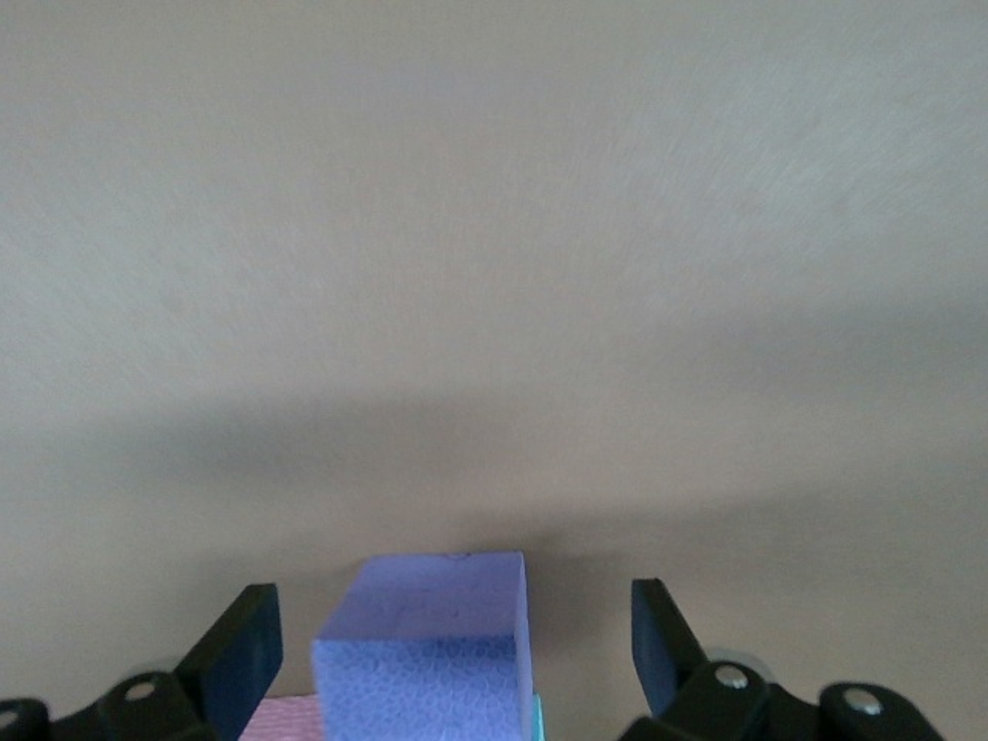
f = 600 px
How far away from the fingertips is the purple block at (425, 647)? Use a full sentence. The purple block at (425, 647) lies roughly 1.8 cm from the fingertips.
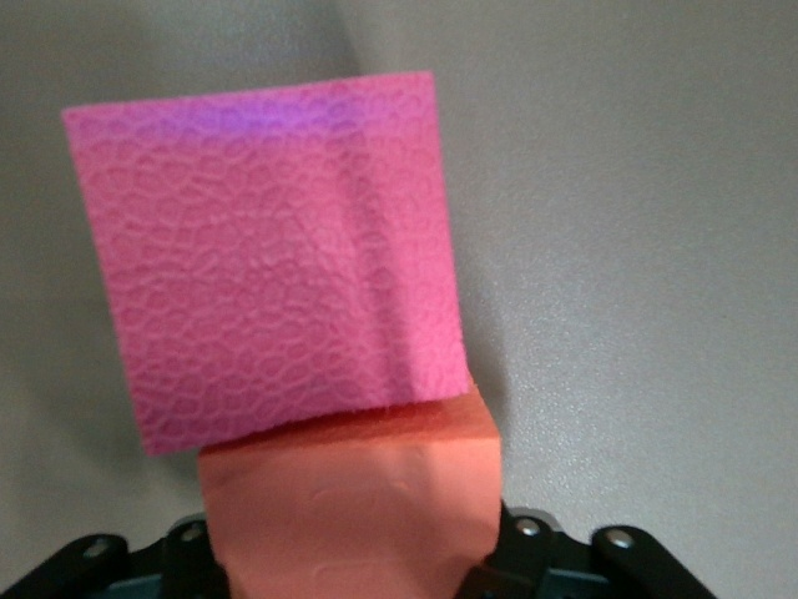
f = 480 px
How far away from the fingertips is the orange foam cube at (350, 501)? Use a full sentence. The orange foam cube at (350, 501) lies roughly 6.9 cm from the fingertips.
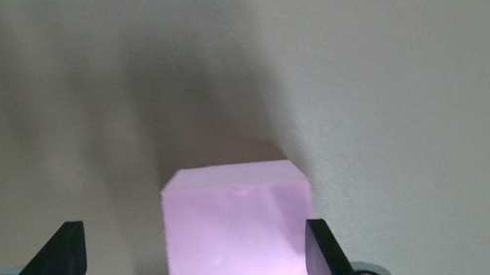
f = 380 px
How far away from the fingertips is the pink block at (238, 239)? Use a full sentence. The pink block at (238, 239) lies roughly 2.1 cm from the fingertips.
